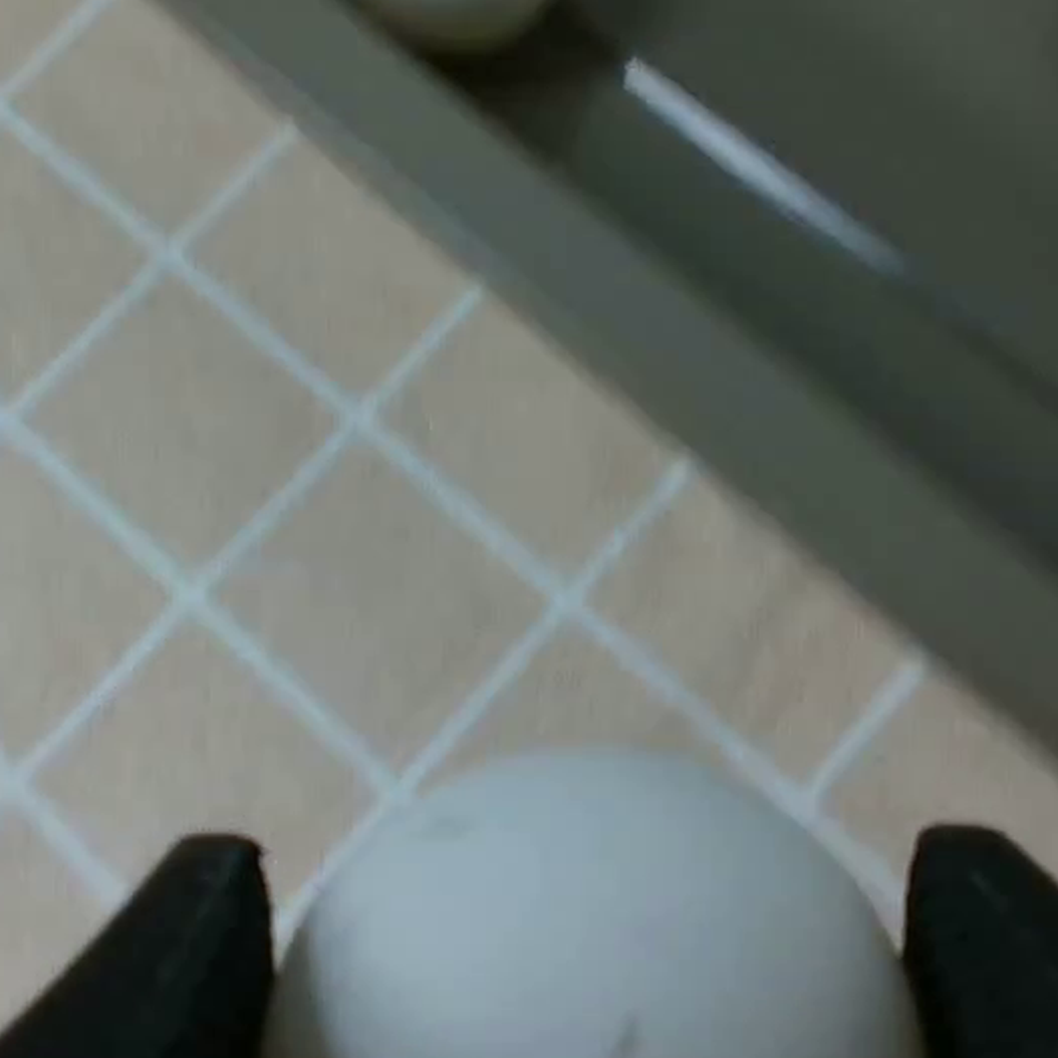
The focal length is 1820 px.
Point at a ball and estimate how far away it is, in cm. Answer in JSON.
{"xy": [597, 1000], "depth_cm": 9.7}
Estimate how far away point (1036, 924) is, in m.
0.099
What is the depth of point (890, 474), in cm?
19.2
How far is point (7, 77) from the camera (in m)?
0.340
